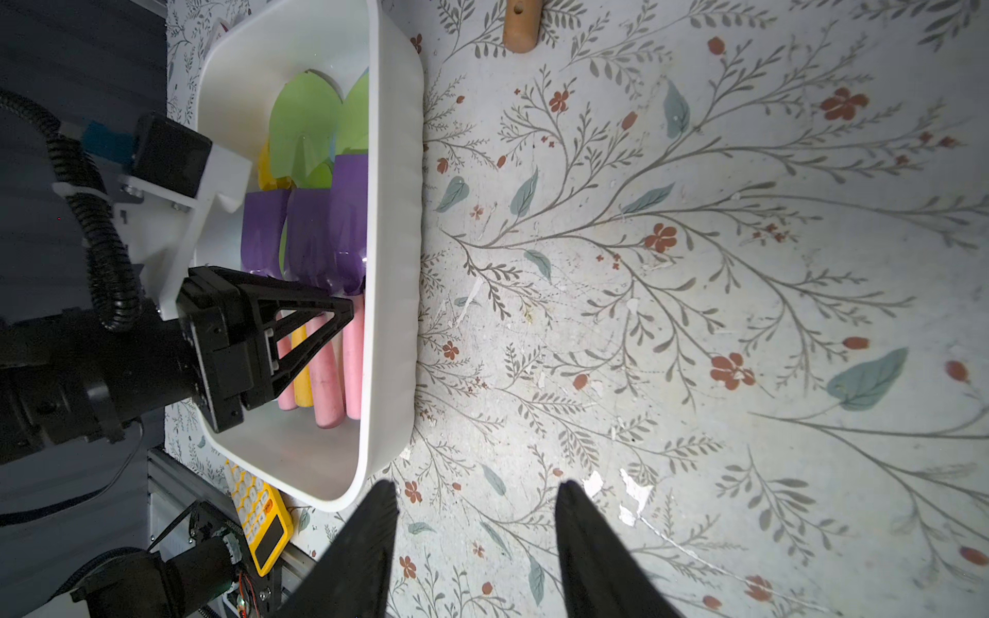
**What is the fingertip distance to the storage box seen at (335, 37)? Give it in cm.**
Something like 33.9 centimetres.

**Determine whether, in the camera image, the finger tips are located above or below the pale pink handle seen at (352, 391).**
The finger tips appear below the pale pink handle seen at (352, 391) in the camera image.

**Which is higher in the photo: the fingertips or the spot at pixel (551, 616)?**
The fingertips are higher in the photo.

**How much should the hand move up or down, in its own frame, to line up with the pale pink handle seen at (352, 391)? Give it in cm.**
Shift 12.2 centimetres down.

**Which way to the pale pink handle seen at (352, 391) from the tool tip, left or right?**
Left, I think.

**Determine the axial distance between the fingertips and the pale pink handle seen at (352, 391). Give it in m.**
That'd be 0.188 metres.

